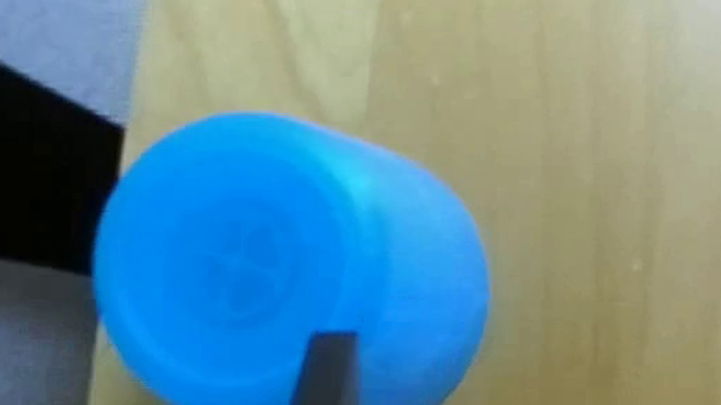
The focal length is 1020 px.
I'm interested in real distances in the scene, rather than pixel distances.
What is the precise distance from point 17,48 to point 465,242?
104.2cm

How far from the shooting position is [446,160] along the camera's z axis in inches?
10.39

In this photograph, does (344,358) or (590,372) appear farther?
(590,372)

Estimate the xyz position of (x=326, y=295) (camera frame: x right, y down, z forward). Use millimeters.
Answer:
(-6, 16, 179)

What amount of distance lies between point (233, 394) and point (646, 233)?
0.393 ft

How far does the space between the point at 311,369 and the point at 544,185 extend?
13.1 centimetres

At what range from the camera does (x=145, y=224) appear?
189 millimetres

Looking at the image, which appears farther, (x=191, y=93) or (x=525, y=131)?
(x=191, y=93)

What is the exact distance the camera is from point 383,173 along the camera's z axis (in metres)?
0.204

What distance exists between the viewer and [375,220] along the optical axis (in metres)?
0.182

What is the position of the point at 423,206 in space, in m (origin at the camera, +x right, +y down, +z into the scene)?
(0.014, 0.001, 0.215)

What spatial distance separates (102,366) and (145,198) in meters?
0.102

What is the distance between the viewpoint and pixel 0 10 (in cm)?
119.4

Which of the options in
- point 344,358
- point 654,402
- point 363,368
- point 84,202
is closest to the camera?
point 344,358

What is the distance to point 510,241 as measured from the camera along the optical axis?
0.257 meters

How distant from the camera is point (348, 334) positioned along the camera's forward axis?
152mm

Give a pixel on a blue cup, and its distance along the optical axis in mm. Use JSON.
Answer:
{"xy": [297, 266], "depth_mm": 181}

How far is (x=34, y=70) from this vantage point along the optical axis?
3.860 ft
